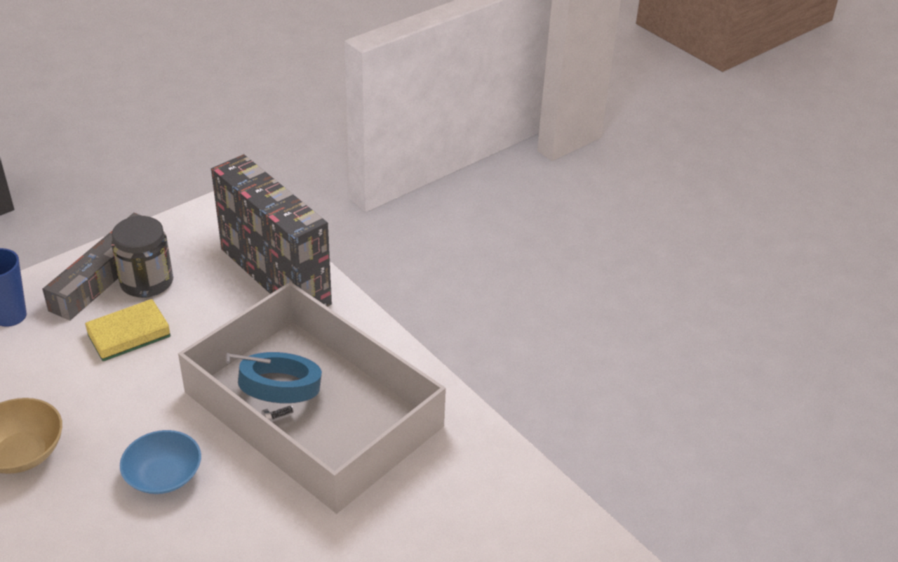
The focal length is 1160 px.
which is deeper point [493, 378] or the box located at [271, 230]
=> Point [493, 378] is deeper.
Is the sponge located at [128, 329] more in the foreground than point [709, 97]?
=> yes
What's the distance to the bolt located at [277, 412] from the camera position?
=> Estimated at 1.54 metres.
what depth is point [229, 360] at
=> The depth is 1.63 metres.
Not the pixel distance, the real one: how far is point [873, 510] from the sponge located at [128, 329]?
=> They're about 1.45 metres apart.
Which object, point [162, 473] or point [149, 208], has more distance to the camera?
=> Point [149, 208], I'd say.
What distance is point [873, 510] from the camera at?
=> That's 2.23 metres.
